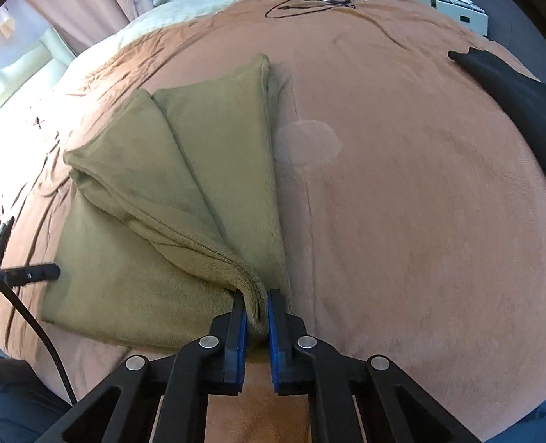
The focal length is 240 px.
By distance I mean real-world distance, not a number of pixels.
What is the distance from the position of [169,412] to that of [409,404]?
0.071 metres

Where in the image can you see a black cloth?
(525, 101)

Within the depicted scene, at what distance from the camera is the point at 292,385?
6.7cm

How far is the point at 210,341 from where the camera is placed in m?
0.081

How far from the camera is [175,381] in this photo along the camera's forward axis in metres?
0.058

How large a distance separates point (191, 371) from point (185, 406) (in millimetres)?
15

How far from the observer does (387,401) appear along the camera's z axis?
51mm

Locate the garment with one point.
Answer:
(167,190)

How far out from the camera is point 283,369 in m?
0.072

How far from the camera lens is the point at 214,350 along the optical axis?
76mm

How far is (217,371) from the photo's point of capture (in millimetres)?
70

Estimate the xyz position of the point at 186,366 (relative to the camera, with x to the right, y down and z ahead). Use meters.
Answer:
(-0.027, 0.047, 0.065)

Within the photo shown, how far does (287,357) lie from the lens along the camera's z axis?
76mm

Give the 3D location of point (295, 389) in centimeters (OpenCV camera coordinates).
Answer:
(0.9, 5.6, 6.8)

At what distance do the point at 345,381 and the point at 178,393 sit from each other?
50mm

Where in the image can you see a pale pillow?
[198,0]
